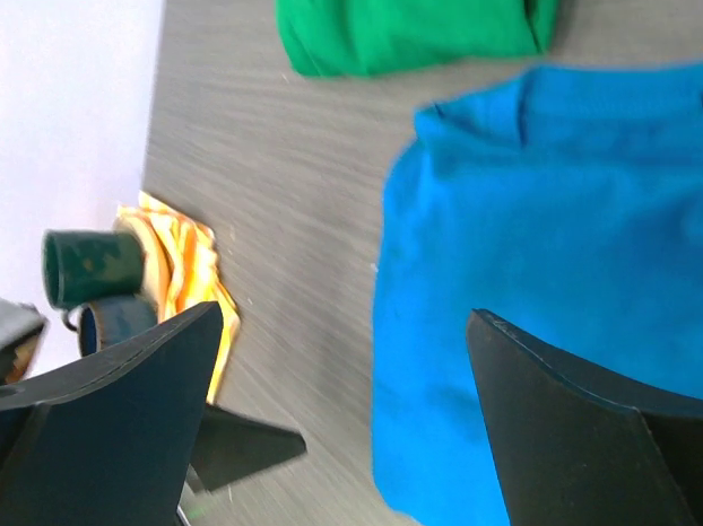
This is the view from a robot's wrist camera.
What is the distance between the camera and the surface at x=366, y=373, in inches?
Approximately 11.3 in.
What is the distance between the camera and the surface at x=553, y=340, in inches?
Approximately 6.9 in.
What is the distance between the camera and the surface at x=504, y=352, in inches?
Approximately 4.5 in.
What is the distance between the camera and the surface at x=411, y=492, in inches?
Approximately 8.6 in.
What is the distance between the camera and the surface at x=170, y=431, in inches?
Approximately 4.2 in.
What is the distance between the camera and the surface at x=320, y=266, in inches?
Approximately 12.5 in.
